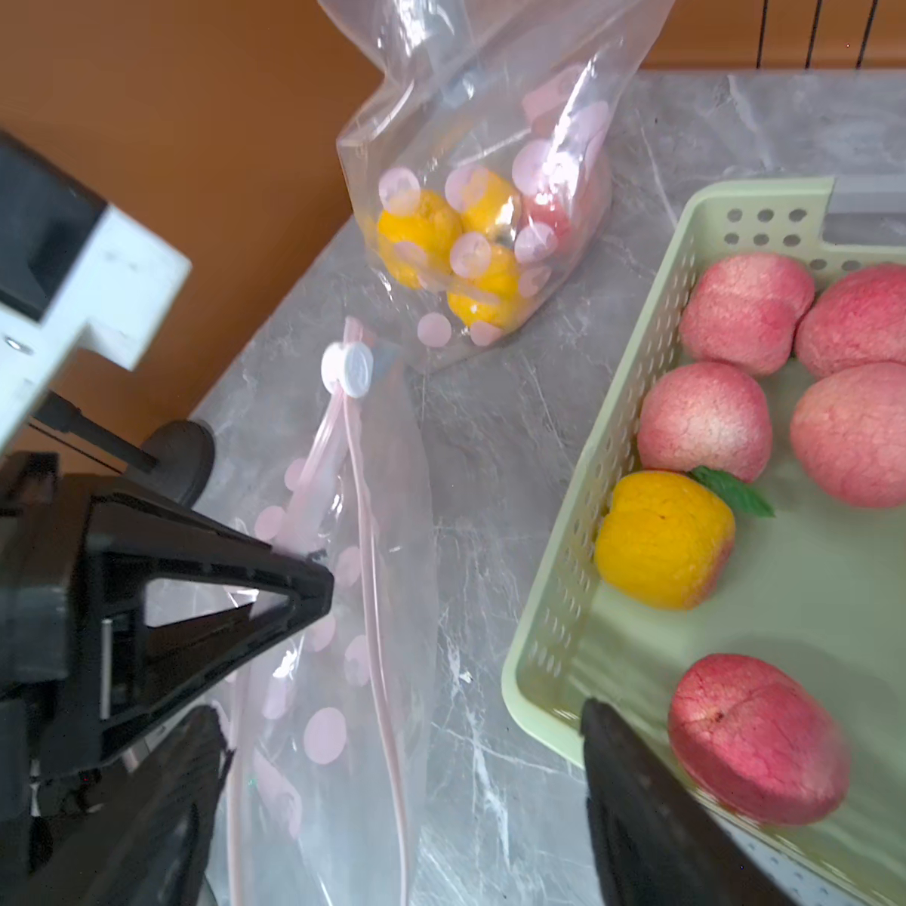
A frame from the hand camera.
The basket at (x=555, y=627) lies to the gripper's right.
In the gripper's frame, the peach at (x=757, y=738) sits relative to its pointing line, up or down, at 10 centimeters down.
Compared with the jaws, the peach at (x=757, y=738) is off to the right.
Moving straight along its axis, the tool tip reaches the level of the basket at (x=555, y=627) after 13 centimeters.
The forward offset of the peach at (x=757, y=738) from the gripper's fingertips along the approach axis is 7 centimeters.
